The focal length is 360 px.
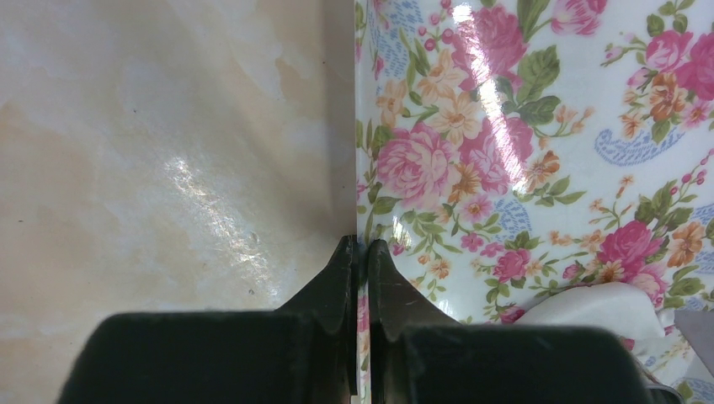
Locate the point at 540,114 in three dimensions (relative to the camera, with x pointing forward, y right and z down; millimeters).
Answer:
(137, 67, -33)

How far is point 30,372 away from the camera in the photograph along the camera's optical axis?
15.8 cm

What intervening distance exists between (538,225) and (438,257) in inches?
1.80

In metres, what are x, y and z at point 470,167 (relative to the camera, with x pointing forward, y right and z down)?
(0.142, 0.042, -0.013)

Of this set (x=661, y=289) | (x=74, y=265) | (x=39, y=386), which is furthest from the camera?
(x=661, y=289)

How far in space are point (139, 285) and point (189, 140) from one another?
0.067 m

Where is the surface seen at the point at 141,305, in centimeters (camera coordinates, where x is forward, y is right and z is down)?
(15.2, -9.3, 4.4)

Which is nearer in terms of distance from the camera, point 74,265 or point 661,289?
point 74,265

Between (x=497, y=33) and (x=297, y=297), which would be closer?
(x=297, y=297)

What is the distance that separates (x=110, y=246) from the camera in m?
0.139

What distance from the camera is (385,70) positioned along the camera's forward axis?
4.84 inches

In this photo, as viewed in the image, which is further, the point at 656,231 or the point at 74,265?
the point at 656,231

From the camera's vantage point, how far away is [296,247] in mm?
151

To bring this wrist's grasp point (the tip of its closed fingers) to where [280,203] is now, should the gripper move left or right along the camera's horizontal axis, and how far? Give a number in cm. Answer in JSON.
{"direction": "left", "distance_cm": 3.2}

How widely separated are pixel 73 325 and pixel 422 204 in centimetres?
15.5

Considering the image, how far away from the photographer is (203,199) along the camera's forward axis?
13.6cm

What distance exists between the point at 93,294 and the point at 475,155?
0.536 feet

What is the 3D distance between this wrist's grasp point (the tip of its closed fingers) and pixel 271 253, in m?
0.038

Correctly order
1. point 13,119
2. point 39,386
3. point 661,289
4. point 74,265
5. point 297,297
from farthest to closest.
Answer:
point 661,289, point 39,386, point 74,265, point 13,119, point 297,297

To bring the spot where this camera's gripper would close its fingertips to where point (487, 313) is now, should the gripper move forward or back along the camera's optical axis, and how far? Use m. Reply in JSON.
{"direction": "forward", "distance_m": 0.024}

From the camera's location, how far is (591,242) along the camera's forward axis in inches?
6.51

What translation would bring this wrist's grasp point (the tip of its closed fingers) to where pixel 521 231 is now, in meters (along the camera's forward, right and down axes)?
(0.008, 0.069, -0.006)

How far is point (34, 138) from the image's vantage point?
4.70 inches

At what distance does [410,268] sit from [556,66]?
96 mm

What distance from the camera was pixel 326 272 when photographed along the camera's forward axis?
10.4cm

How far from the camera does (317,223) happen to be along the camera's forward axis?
0.484 feet

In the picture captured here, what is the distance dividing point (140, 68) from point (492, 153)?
0.127m
